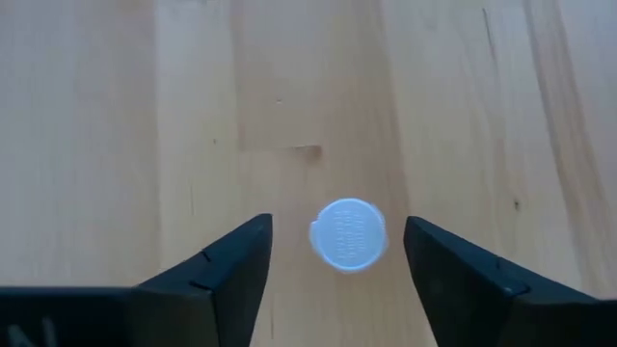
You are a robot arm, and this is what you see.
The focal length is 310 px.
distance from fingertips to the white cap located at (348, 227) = 8 millimeters
